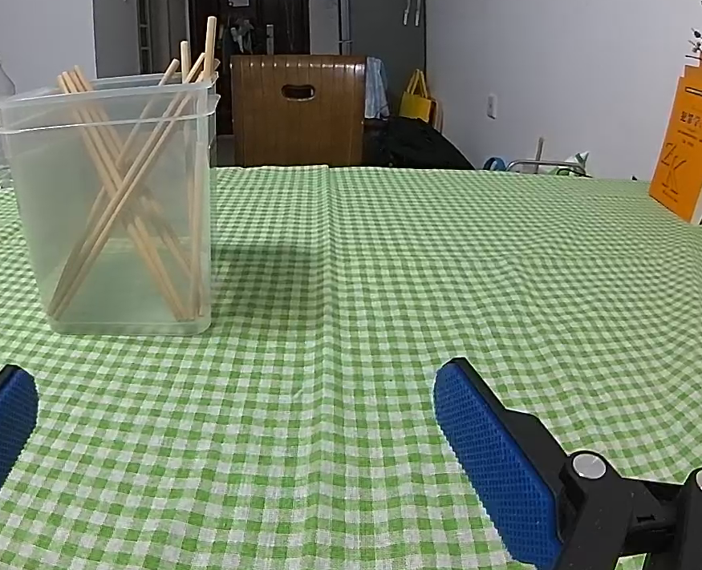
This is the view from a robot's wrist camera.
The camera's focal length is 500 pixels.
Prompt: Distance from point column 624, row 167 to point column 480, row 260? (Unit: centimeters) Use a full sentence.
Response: The distance separating point column 480, row 260 and point column 624, row 167 is roughly 84.0 cm.

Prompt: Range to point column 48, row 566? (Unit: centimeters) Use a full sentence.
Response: From the viewpoint of this photo, point column 48, row 566 is 16.4 cm away.

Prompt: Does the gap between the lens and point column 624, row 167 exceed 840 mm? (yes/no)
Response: Yes.

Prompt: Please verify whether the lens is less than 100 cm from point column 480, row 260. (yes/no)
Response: Yes.

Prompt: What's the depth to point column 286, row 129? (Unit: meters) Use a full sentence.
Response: The range from the camera to point column 286, row 129 is 1.354 m.

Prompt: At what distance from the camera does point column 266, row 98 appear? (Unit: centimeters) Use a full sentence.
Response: Looking through the camera, point column 266, row 98 is about 132.5 cm away.

